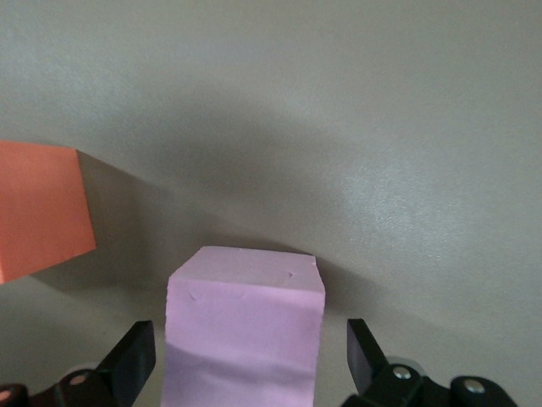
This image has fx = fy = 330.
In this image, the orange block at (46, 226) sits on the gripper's left.
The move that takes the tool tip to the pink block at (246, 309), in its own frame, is 0.0 cm to the left, 2.3 cm up and 3.3 cm back.
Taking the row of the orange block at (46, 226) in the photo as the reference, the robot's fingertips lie below it.
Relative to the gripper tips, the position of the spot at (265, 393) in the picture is lower.
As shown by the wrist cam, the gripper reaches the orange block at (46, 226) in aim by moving up.
